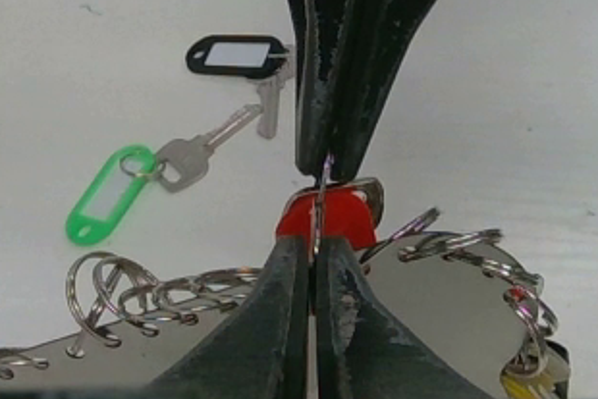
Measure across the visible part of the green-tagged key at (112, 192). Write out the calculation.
Real size ~ 4.9 cm
Edge pixels: (75, 244), (145, 147)
Size in the image = sqrt((145 - 75)**2 + (244 - 147)**2) = 120 px
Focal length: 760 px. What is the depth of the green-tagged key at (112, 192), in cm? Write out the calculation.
Depth = focal length * real size / size in the image = 760 * 4.9 / 120 = 31.0 cm
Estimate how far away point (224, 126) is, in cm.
31.3
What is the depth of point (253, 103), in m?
0.318
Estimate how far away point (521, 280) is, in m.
0.147
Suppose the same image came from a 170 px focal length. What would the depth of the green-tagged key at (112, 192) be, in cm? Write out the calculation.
Depth = focal length * real size / size in the image = 170 * 4.9 / 120 = 6.9 cm
